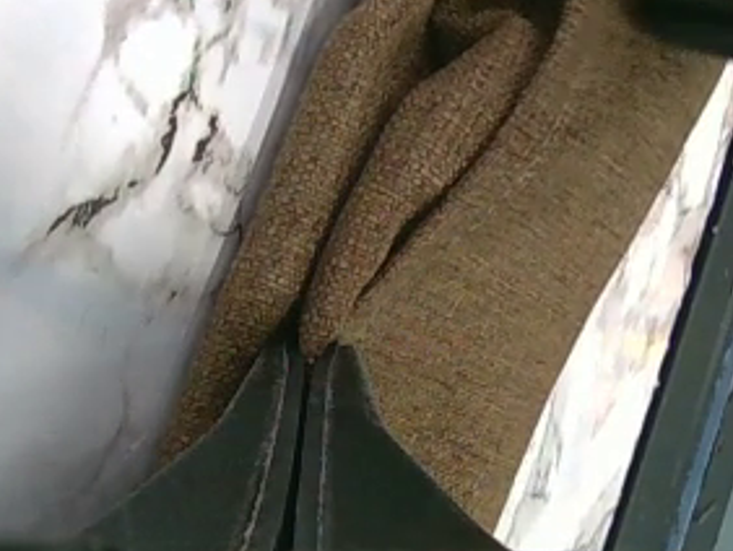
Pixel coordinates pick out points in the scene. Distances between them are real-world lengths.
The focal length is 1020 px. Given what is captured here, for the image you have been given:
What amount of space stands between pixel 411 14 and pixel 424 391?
0.197 feet

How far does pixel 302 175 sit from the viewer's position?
5.63 inches

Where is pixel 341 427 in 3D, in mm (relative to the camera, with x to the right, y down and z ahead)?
(-3, 16, 109)

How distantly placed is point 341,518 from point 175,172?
61mm

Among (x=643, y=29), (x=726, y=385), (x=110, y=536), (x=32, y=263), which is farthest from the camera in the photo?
(x=726, y=385)

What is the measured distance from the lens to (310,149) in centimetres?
14.3

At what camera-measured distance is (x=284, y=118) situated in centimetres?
14.6

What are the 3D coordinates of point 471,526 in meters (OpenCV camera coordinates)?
(0.008, 0.020, 0.082)

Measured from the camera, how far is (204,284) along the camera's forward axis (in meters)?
0.140

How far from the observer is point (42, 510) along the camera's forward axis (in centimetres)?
12.5

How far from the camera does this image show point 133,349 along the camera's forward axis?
0.432 feet

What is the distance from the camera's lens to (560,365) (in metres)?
0.190

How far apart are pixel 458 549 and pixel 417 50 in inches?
3.74

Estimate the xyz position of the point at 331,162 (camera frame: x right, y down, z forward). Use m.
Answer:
(-0.005, -0.016, 0.144)

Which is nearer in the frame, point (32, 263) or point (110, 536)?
point (110, 536)

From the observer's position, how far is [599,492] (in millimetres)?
304

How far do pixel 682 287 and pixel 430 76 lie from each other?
19.3cm

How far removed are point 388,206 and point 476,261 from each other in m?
0.022

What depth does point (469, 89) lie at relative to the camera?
153 millimetres

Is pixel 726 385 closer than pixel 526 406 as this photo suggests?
No

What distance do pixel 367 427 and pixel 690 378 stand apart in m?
0.276

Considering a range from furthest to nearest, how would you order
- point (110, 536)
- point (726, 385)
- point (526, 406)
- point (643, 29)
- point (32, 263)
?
point (726, 385)
point (526, 406)
point (643, 29)
point (32, 263)
point (110, 536)
